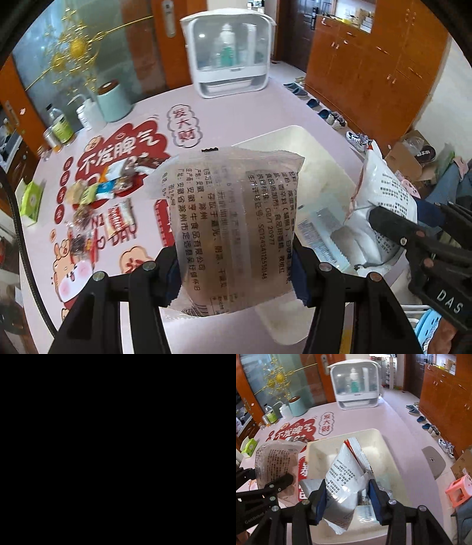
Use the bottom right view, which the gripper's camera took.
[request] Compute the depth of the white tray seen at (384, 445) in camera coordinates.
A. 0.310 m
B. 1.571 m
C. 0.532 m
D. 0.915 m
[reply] A. 0.310 m
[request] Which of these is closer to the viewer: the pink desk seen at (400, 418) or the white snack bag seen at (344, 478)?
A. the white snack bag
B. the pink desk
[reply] A. the white snack bag
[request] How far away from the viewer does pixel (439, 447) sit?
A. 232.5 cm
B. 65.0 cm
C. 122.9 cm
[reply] C. 122.9 cm
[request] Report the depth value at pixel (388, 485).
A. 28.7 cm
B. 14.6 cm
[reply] A. 28.7 cm
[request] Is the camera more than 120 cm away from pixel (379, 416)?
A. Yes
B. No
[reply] B. No
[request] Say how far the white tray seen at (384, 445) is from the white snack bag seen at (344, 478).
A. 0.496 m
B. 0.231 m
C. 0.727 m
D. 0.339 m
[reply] B. 0.231 m
